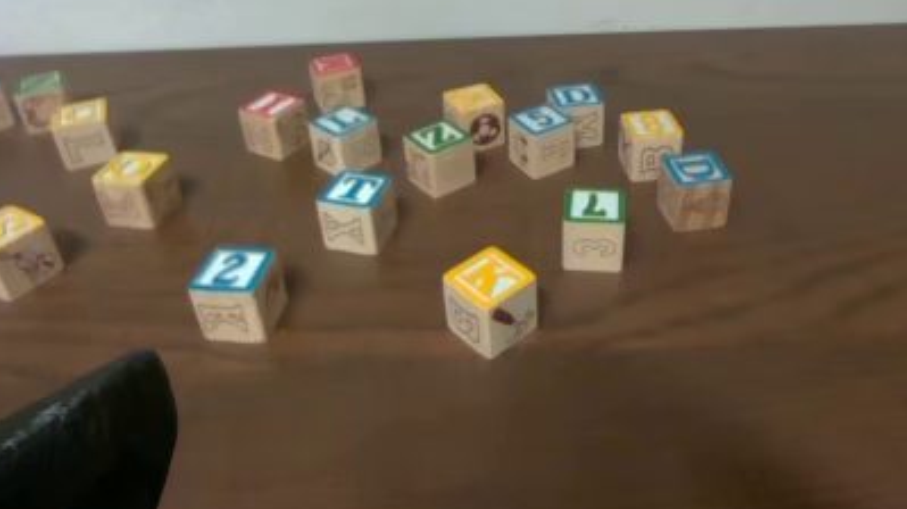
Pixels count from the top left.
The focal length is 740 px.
distance from fingertips to the plain yellow-faced cube at (7,253) = 0.350m
the plain-sided cube at (492,321) depth estimate = 0.307m
L/R offset to the plain-sided cube at (492,321) = Left 0.020m
